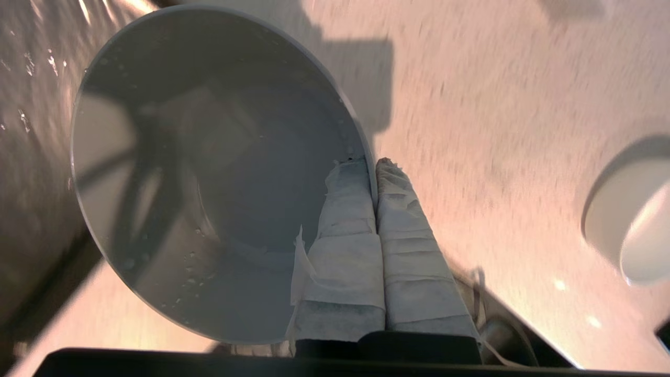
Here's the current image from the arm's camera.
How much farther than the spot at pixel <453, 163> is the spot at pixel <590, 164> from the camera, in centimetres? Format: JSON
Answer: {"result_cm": 3.8}
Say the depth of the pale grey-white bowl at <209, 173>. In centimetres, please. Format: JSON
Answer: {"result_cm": 17.7}
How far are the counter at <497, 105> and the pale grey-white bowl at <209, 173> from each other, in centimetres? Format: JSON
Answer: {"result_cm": 20.1}
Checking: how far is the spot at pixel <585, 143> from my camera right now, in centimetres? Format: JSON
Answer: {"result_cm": 27.8}
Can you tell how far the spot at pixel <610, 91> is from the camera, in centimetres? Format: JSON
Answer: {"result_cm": 26.5}
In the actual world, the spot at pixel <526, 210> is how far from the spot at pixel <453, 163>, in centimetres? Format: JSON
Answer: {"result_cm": 9.4}
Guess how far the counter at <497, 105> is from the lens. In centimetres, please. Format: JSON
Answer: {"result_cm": 24.2}
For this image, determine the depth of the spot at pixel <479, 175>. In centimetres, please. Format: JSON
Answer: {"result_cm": 26.2}
